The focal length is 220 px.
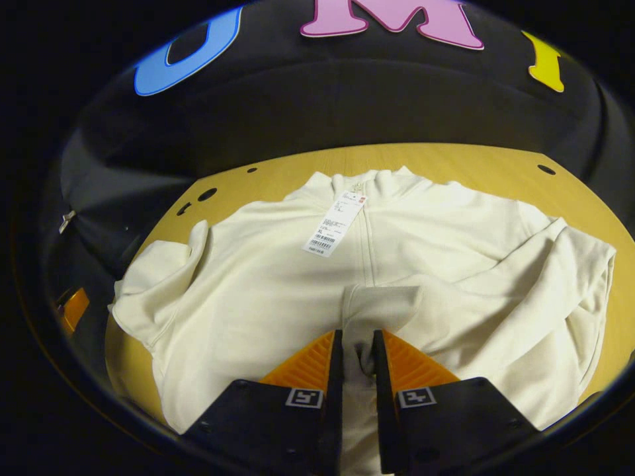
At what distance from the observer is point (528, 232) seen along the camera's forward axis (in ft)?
0.54

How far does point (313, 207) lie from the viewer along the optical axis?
29.3cm

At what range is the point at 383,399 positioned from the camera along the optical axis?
59mm

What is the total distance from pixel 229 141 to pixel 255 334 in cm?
49.3

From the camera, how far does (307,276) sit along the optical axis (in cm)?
21.6

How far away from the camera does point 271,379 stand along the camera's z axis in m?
0.08

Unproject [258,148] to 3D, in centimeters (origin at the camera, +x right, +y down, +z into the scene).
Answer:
(-16.1, -25.7, 48.7)

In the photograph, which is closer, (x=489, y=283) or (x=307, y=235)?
(x=489, y=283)

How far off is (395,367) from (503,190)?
0.38m

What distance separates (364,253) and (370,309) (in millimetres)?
77

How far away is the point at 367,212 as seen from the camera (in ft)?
0.87

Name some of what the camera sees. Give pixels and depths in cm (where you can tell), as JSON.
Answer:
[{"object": "cream zip-up garment", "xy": [250, 285], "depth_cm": 22.0}, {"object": "wooden table", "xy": [598, 219]}, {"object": "paper tag", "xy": [331, 228], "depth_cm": 25.7}]

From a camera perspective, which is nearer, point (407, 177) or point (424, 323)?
point (424, 323)

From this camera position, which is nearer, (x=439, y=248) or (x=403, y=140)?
(x=439, y=248)

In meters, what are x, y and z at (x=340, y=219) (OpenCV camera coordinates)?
(0.029, -0.027, 0.264)

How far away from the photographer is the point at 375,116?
1.265 feet

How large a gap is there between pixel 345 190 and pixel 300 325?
223mm

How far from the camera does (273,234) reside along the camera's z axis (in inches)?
10.75
